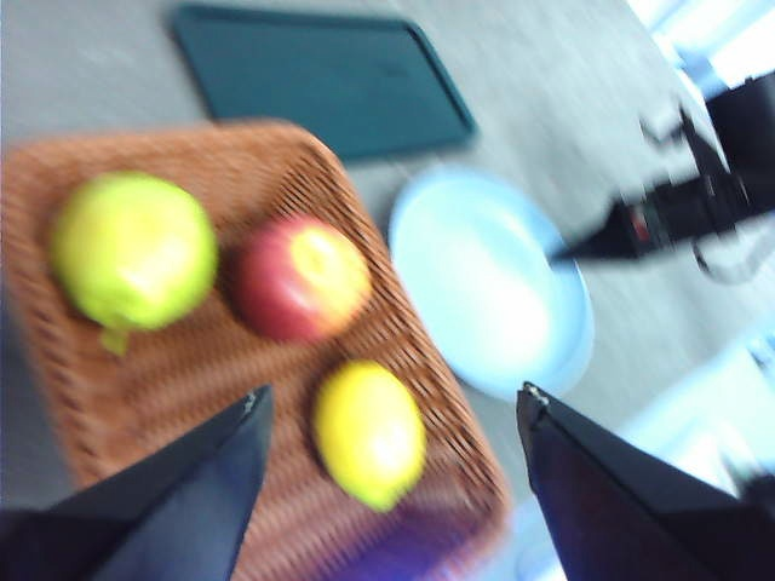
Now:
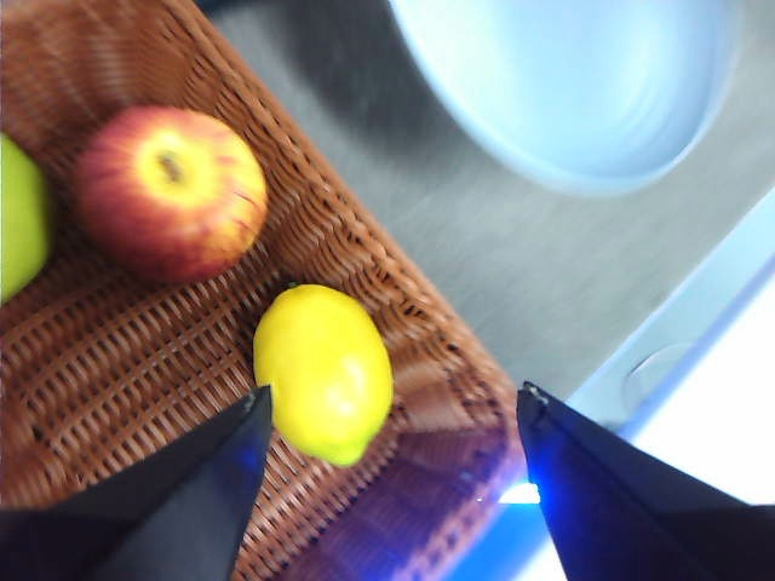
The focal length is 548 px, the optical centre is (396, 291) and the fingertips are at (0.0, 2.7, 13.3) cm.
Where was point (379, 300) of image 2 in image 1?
[419, 392]
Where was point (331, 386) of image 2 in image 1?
[379, 439]
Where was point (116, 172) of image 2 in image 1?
[278, 247]
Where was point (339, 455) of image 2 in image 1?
[376, 499]
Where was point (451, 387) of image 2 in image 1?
[458, 471]
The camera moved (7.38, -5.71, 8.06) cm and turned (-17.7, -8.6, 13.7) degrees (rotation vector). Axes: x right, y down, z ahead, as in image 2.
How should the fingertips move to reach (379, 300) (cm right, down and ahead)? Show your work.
Same point in image 1: (419, 392)
Lens distortion: small
Without the rotation = (419, 392) rotated by (17.7, 8.6, -13.7) degrees = (505, 204)
Parallax in x = 505 - 379 = 126 px
Pixels from centre = 505 - 396 = 109 px
Depth = (focal length × move right - pixels from centre × move ahead) / parallax = (548 × 7.38 - 109 × 8.06) / 126 = (4044.24 - 878.54) / 126 = 3165.7 / 126 = 25.1 cm
Right of the camera = (x - centre x) × depth / focal length = (379 - 396) × 25.1 / 548 = -0.8 cm
Down from the camera = (y - centre y) × depth / focal length = (300 - 291) × 25.1 / 548 = 0.4 cm
From the fingertips = (right, down, depth) - fingertips = (-0.8, 0.4, 25.1) - (0.0, 2.7, 13.3) = (-0.8, -2.3, 11.8) cm
Between the fingers? no
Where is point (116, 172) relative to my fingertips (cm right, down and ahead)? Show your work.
Same point in image 1: (278, 247)
Lens distortion: small
Without the rotation = (278, 247) rotated by (17.7, 8.6, -13.7) degrees = (329, 93)
Parallax in x = 329 - 116 = 213 px
Pixels from centre = 329 - 396 = -67 px
Depth = (focal length × move right - pixels from centre × move ahead) / parallax = (548 × 7.38 - (-67) × 8.06) / 213 = (4044.24 - (-540.02)) / 213 = 4584.26 / 213 = 21.5 cm
Right of the camera = (x - centre x) × depth / focal length = (116 - 396) × 21.5 / 548 = -11.0 cm
Down from the camera = (y - centre y) × depth / focal length = (172 - 291) × 21.5 / 548 = -4.7 cm
From the fingertips = (right, down, depth) - fingertips = (-11.0, -4.7, 21.5) - (0.0, 2.7, 13.3) = (-11.0, -7.4, 8.2) cm
Between the fingers? no
